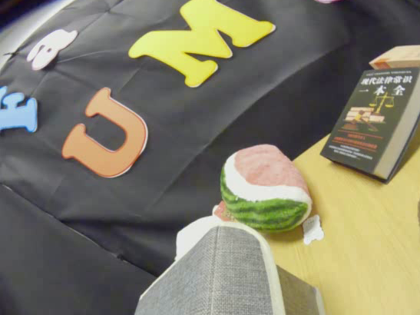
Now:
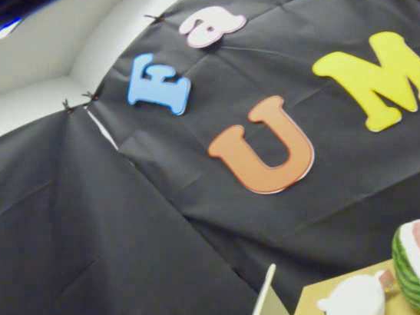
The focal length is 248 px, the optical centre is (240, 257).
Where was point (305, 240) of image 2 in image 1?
[167, 208]
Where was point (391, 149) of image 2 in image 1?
[216, 97]
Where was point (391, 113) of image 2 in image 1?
[207, 65]
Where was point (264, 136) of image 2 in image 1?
[102, 125]
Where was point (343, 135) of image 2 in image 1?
[168, 100]
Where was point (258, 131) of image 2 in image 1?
[96, 123]
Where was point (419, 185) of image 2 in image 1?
[256, 119]
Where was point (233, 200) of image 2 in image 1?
[95, 192]
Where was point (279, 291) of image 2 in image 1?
[164, 263]
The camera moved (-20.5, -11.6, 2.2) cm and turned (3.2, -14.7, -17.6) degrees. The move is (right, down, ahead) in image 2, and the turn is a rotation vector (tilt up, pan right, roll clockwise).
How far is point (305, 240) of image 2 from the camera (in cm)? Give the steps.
Same point in image 1: (167, 208)
Lens distortion: too large to triangulate
Estimated depth ≈ 84.8 cm
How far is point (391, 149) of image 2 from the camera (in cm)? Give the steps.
Same point in image 1: (216, 97)
Lens distortion: too large to triangulate
Estimated depth ≈ 54.5 cm
